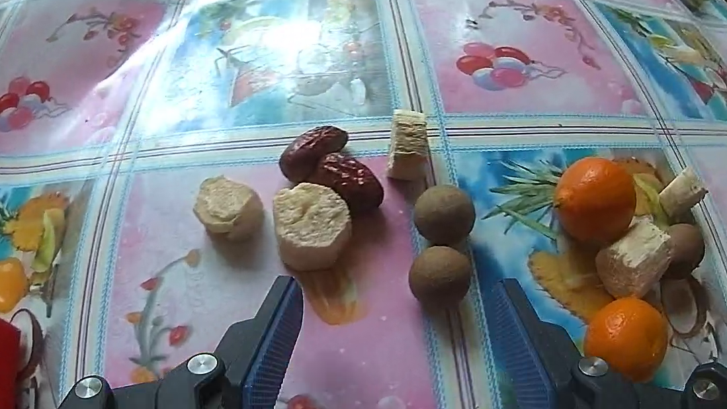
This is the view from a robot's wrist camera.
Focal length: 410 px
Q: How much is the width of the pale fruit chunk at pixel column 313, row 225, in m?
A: about 0.027 m
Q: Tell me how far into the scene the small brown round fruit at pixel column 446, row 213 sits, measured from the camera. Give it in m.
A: about 0.144 m
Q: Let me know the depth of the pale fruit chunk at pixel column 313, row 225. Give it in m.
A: about 0.140 m
